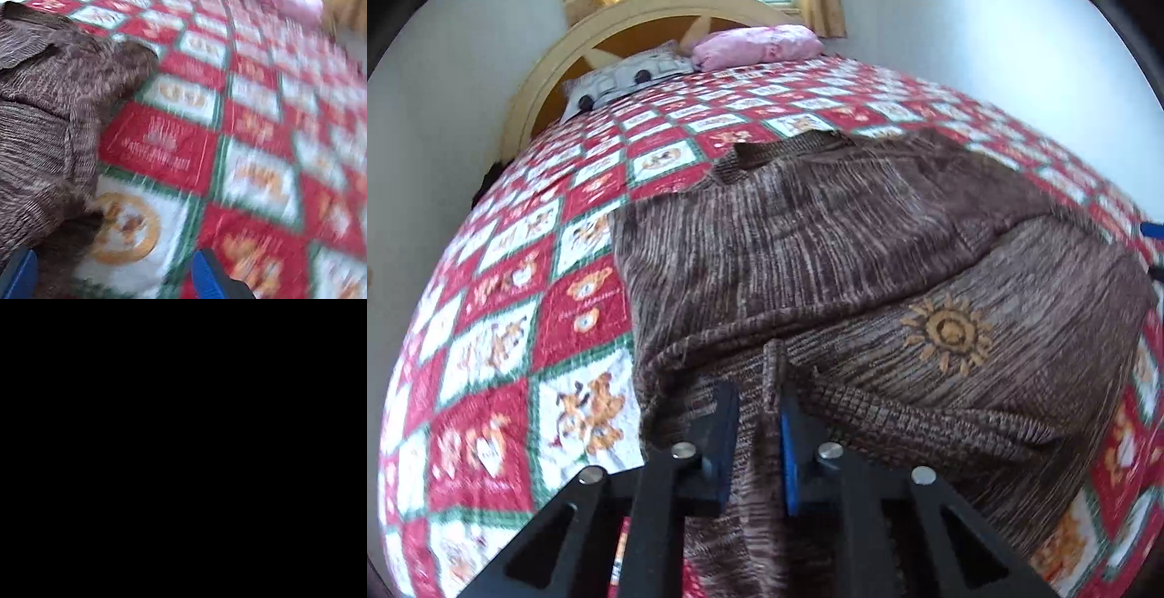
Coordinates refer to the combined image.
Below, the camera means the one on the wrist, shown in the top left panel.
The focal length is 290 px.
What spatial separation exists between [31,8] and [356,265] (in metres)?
0.540

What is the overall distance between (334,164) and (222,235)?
9.70 inches

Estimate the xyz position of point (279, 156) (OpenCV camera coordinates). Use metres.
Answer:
(0.103, 0.005, 0.301)

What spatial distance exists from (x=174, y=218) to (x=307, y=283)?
114 millimetres

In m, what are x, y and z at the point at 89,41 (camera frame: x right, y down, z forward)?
(-0.112, -0.139, 0.339)

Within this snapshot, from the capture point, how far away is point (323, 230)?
23.6 cm

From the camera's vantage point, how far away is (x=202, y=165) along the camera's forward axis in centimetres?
23.9

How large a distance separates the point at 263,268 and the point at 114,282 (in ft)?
0.333

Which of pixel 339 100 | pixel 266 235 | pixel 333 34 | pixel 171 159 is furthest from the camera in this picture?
pixel 333 34

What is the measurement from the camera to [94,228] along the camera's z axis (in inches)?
6.36

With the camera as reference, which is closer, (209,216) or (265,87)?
(209,216)

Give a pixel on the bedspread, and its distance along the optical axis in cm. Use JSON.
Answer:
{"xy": [276, 158], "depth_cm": 29.5}

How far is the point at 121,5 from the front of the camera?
1.771 feet

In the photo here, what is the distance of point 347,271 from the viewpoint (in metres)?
0.211

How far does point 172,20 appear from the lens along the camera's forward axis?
21.89 inches

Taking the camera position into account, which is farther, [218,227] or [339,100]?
[339,100]

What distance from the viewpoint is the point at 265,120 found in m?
0.359

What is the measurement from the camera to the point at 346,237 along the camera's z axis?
24.4 cm
